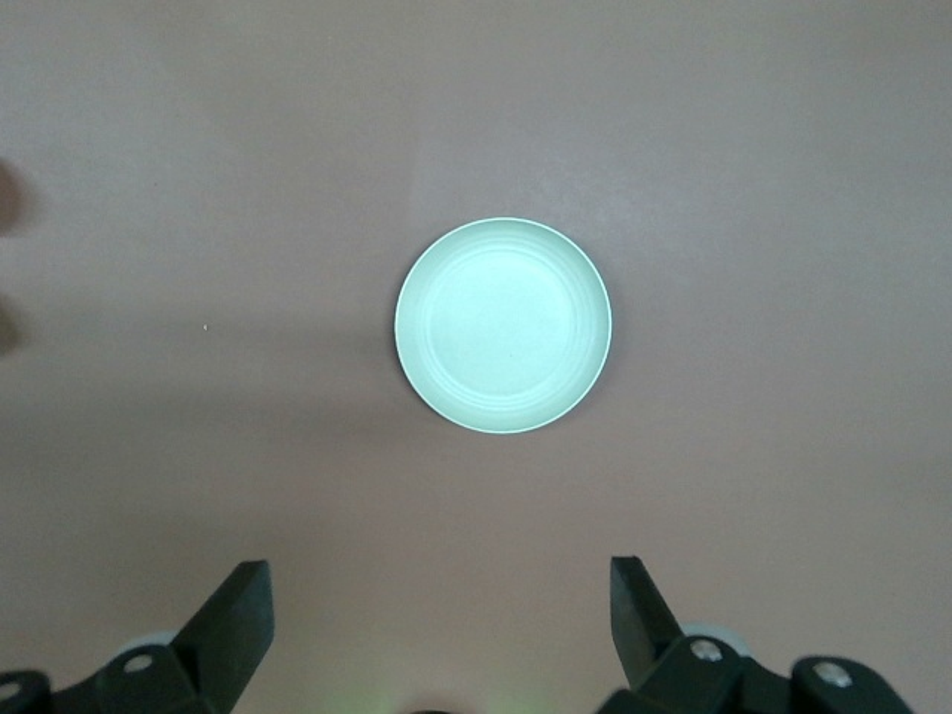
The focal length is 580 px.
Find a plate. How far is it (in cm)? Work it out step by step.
Location: (503, 311)
Edge pixels: (426, 402), (579, 248)
Apparent size = sqrt((579 - 426)^2 + (402 - 248)^2) = 217 px
True size: about 22.7 cm
Distance = focal length * true size / apparent size = 580 * 22.7 / 217 = 60.7 cm
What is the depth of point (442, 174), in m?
0.590
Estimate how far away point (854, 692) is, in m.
0.090
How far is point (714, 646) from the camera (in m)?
0.103
